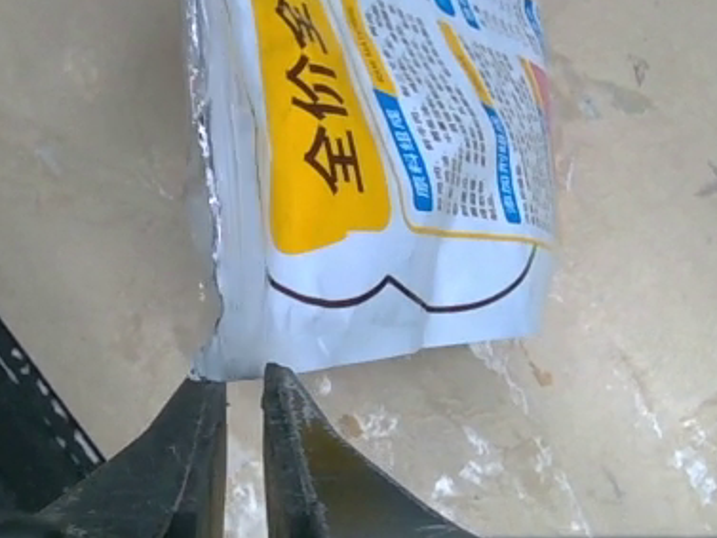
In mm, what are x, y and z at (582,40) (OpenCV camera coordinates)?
(119, -123, 465)

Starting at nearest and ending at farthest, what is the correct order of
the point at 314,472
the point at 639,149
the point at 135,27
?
the point at 314,472, the point at 135,27, the point at 639,149

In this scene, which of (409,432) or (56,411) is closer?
(56,411)

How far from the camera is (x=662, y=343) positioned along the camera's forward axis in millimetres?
443

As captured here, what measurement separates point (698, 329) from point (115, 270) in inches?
11.82

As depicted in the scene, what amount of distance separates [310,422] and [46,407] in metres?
0.315

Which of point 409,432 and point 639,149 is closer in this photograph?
point 409,432

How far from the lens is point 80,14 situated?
16.84 inches

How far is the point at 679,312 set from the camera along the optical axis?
0.447 m

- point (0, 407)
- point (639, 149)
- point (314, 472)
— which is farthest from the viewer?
point (639, 149)

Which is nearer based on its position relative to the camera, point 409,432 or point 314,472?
point 314,472

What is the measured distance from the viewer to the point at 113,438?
0.396 metres

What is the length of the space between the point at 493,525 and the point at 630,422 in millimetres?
87

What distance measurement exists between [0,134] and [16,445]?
16.1 cm

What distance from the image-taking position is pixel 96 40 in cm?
42.7

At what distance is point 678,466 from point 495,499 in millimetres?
94

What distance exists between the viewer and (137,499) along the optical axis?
3.32 inches

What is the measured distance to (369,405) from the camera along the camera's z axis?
417 mm

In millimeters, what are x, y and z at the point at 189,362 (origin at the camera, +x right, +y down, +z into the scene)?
(-86, 47, 408)

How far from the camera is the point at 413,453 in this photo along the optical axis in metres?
0.416

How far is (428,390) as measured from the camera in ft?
1.384

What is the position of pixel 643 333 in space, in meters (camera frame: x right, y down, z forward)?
(0.144, 0.033, 0.443)

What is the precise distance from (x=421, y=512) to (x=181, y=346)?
335mm
